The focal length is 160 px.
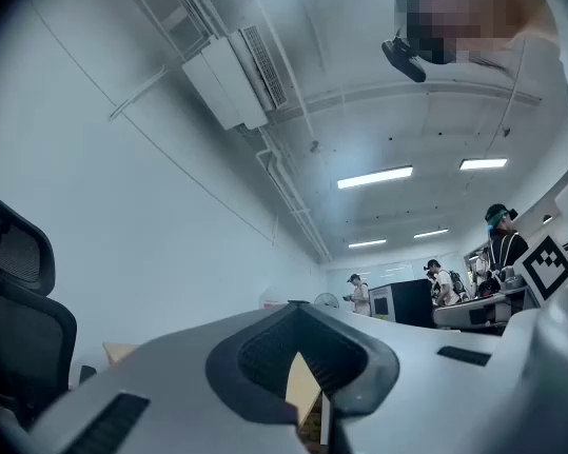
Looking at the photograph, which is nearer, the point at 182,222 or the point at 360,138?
the point at 182,222

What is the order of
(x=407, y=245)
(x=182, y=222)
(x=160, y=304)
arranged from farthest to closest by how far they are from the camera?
(x=407, y=245), (x=182, y=222), (x=160, y=304)

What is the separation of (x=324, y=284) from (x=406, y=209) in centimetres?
396.2

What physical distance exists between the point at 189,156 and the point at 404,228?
677.2 cm

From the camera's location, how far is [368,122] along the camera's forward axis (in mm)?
2119

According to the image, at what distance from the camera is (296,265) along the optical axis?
147.39 inches

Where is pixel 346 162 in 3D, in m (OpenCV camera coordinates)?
(1.277, -1.351, 3.007)

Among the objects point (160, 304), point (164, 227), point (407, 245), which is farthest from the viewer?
point (407, 245)

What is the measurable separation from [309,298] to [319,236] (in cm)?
183.6

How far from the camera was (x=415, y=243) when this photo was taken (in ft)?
15.773

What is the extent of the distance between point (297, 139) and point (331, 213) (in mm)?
2756

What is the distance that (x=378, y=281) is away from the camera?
4.884 metres

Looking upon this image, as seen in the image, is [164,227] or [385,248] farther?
[385,248]

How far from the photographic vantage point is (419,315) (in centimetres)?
85.4

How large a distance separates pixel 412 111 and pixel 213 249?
3.486m

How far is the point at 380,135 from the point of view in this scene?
7.512ft

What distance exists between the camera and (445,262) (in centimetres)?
405.5

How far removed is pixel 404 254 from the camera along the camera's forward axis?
4870 mm

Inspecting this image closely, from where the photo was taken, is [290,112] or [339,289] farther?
[339,289]

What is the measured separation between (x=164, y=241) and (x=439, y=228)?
772.6 cm

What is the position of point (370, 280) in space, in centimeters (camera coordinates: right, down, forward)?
(305.2, 195.1, 501.9)

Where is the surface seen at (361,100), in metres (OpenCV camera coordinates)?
(1.027, -1.747, 1.664)

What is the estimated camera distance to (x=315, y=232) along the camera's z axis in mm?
3733
